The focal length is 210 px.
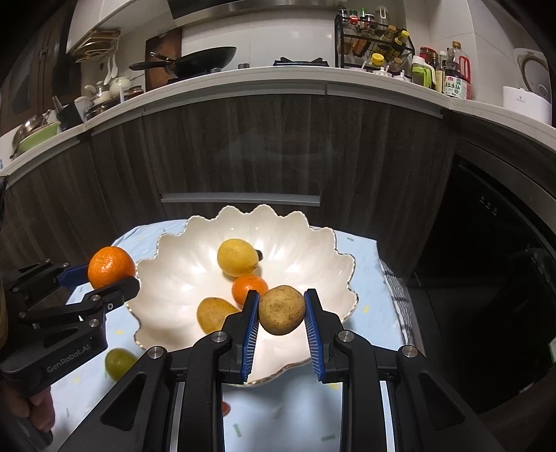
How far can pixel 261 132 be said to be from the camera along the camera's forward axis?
21.46 inches

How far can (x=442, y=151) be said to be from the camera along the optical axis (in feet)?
1.554

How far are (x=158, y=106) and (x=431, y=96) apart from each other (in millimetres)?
810

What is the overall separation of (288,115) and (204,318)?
0.523m

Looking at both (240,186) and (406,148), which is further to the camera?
(240,186)

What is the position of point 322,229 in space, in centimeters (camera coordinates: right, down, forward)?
(6.0, -1.4, 30.4)

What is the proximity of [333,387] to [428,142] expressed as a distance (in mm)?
652

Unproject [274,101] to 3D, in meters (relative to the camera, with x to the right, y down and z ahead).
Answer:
(-0.017, -0.370, 0.486)

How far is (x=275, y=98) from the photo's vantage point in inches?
18.92

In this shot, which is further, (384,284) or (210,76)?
(210,76)

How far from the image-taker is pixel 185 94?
48.1 centimetres

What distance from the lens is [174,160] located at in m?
0.622

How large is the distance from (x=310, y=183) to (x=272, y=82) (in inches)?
12.50

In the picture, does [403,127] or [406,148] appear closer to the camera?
[403,127]

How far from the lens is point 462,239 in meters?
0.434

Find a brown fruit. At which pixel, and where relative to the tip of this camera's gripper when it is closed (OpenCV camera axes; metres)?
(281, 309), offset (-0.001, -0.002, -0.027)

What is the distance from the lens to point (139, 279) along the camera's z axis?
9.31 inches

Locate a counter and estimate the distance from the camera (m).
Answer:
[278, 83], 0.454 m

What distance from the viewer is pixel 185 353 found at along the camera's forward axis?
0.214 feet
